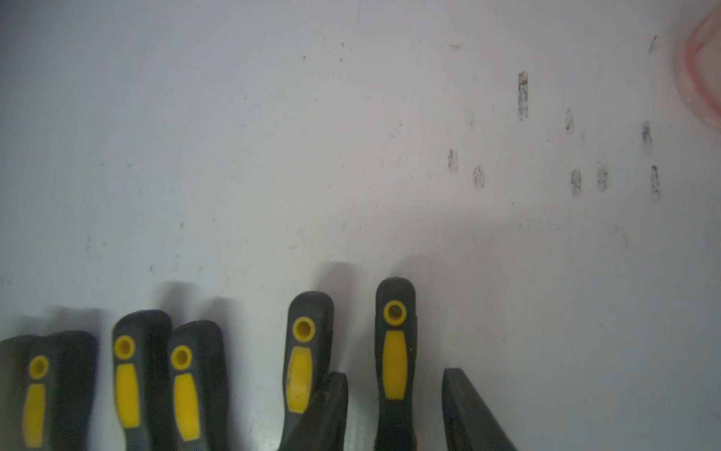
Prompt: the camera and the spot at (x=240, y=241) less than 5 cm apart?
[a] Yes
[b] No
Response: b

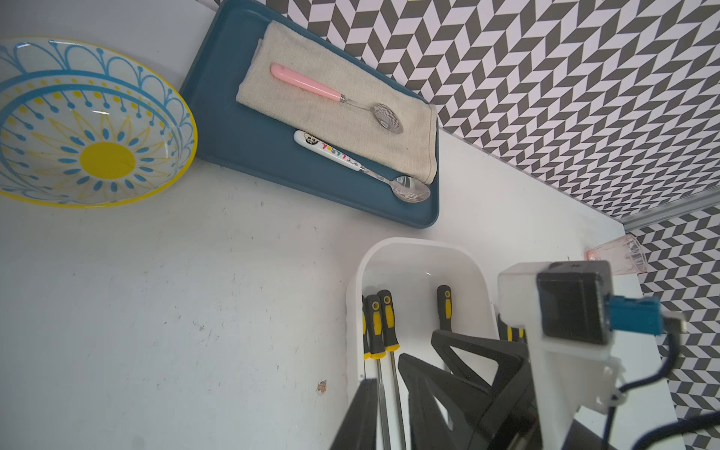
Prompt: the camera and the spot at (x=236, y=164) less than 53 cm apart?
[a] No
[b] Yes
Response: b

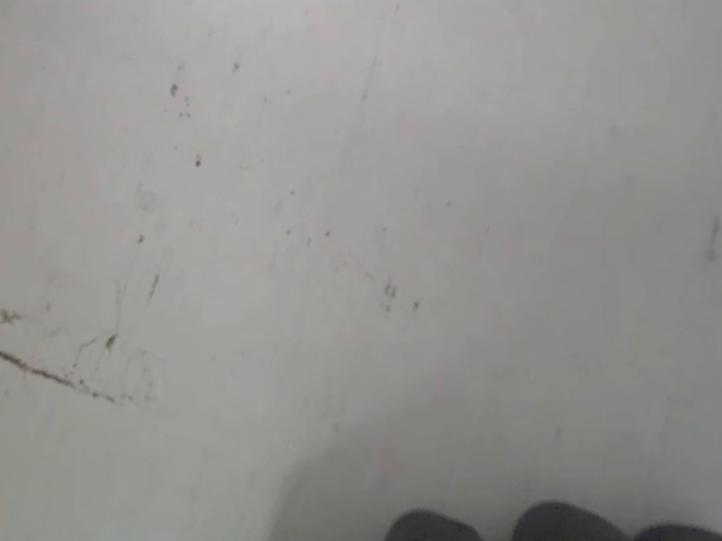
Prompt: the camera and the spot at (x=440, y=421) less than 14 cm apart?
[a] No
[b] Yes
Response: b

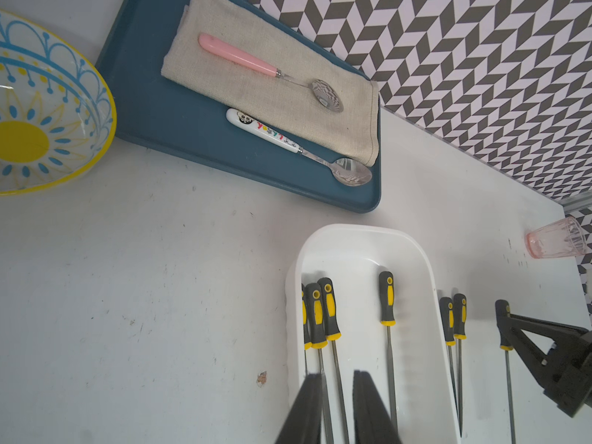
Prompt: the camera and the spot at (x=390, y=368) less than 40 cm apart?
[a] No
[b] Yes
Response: b

